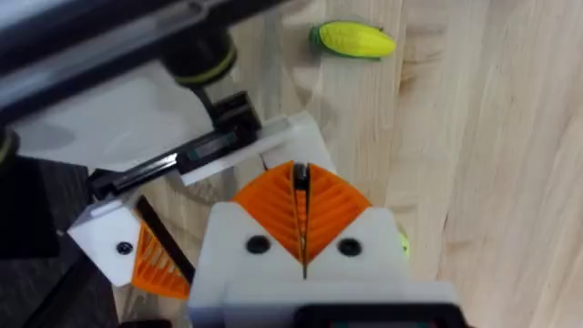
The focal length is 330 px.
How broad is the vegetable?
Around 1.3 inches.

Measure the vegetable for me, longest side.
Around 3.4 inches.

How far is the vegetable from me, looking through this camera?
Around 13.0 inches.

